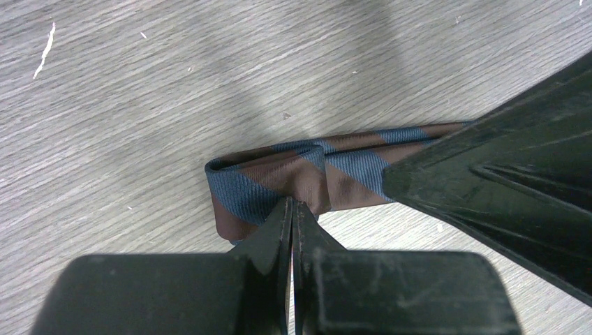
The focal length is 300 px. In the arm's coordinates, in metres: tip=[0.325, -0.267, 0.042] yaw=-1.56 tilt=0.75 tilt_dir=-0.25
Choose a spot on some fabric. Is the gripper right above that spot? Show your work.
Fabric: at (323, 170)
Where the gripper would land: (279, 193)
Error right in the picture ≈ 0.020 m
Error up in the picture ≈ 0.016 m
Picture right, in the arm's axes = (cos(yaw), sin(yaw)) = (cos(-1.56), sin(-1.56)) = (0.011, -1.000)
Picture up, in the arm's axes = (-sin(yaw), cos(yaw)) = (1.000, 0.011)
Move = error right * picture right + error up * picture up = 0.020 * (0.011, -1.000) + 0.016 * (1.000, 0.011) = (0.016, -0.020) m
New position = tip + move = (0.325, -0.267) + (0.016, -0.020) = (0.341, -0.287) m
Distance to move = sqrt(0.016^2 + (-0.020)^2) = 0.026 m
Lined up (within 0.02 m)? 0.026 >= 0.02, so no
